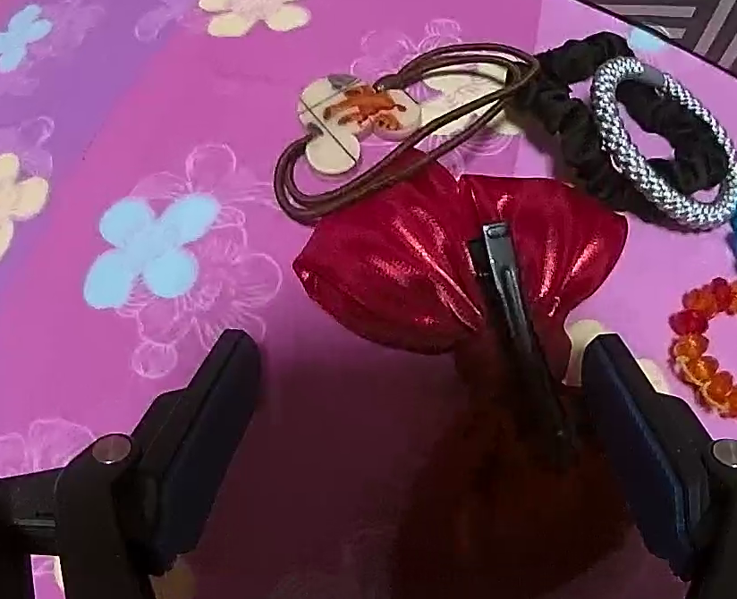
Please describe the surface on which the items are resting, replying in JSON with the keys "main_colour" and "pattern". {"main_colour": "pink-purple", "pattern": "floral"}
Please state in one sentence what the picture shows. The picture shows a gripper positioned over a shiny red bow with a metal clip, surrounded by hair ties and a beaded band.
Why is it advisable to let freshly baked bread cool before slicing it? Cooling allows the crumb to set, so that the bread slices cleanly and does not become gummy.
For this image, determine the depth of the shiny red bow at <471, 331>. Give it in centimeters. It's 11.8 centimetres away.
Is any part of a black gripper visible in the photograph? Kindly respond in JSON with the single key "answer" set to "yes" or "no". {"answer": "yes"}
